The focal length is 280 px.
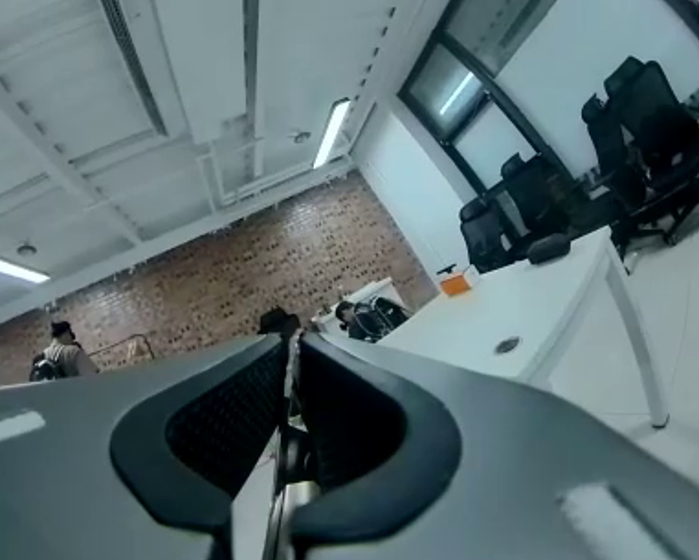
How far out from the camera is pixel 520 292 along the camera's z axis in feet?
2.806

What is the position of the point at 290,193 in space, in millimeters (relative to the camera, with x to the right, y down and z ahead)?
(-836, -1235, 3803)

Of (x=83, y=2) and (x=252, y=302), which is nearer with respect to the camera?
(x=83, y=2)

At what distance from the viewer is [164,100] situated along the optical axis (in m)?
1.251

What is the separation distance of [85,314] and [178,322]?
1.336m

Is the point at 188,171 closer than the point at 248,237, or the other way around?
the point at 188,171

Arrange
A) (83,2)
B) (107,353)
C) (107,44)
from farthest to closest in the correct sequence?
(107,353)
(107,44)
(83,2)

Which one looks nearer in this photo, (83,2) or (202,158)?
(83,2)

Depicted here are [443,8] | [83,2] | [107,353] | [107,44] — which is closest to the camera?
[83,2]

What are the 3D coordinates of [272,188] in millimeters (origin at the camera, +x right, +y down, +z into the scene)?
(-1087, -1290, 3679)

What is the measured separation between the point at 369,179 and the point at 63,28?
4.117 meters

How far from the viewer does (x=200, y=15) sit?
0.870m

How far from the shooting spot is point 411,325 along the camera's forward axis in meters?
1.262

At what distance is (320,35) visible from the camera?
1.804 m

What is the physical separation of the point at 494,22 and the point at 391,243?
3.092m

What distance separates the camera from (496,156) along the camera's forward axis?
8.908ft

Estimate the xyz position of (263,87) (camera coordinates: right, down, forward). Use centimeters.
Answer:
(-66.9, -156.4, 181.2)

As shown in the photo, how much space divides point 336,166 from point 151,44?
3352mm

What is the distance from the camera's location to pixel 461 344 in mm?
811

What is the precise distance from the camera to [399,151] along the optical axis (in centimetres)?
334.2

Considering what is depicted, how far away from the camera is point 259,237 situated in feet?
11.895

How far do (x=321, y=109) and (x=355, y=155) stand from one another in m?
1.281

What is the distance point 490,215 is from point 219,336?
3.331m
